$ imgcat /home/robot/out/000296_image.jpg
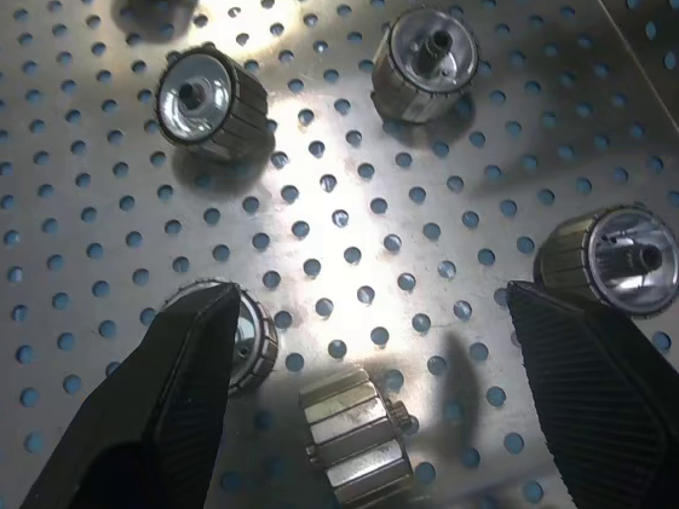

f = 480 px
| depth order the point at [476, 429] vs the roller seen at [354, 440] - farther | the point at [476, 429] |
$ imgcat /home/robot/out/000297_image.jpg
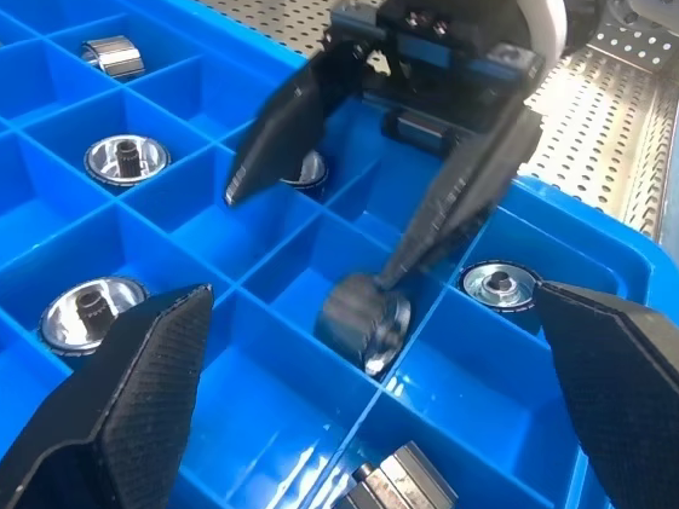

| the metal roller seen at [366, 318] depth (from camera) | 153 mm |
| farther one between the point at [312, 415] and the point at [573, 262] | the point at [573, 262] |
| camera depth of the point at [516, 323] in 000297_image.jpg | 198 mm |
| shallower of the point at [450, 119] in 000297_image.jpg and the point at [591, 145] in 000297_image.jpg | the point at [450, 119] in 000297_image.jpg |
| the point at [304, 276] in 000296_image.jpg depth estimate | 168 mm |
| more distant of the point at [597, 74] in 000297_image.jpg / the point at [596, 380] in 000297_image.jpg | the point at [597, 74] in 000297_image.jpg |
